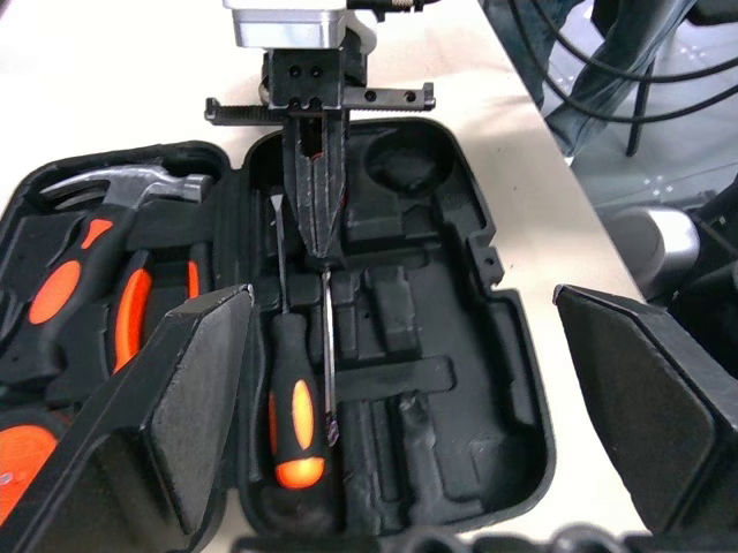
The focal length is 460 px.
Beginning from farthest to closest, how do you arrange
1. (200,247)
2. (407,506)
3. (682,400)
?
(200,247), (407,506), (682,400)

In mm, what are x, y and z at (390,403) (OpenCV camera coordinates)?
(11, 61, 217)

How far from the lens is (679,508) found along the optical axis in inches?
2.56

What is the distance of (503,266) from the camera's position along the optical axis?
9.51 inches

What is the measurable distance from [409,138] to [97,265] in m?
0.20

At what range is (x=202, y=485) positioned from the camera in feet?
0.24

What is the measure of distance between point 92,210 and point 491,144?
0.852 feet

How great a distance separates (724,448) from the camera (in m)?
0.06

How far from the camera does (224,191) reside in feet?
0.89

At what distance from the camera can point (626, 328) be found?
0.08 m

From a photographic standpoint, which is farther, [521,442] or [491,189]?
[491,189]

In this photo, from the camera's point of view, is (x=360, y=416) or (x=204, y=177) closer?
(x=360, y=416)

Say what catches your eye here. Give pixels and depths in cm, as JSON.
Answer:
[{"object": "handle", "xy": [296, 416], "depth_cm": 20.4}, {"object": "hammer", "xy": [121, 186], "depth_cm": 27.9}, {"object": "screwdriver", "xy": [330, 381], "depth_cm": 21.7}]

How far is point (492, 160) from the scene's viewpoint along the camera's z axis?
0.31m

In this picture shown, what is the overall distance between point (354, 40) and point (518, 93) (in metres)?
0.18

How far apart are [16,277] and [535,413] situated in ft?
0.90

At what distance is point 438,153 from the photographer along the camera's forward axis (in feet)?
0.97

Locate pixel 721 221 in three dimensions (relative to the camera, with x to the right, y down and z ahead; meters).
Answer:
(0.292, -0.045, 0.373)
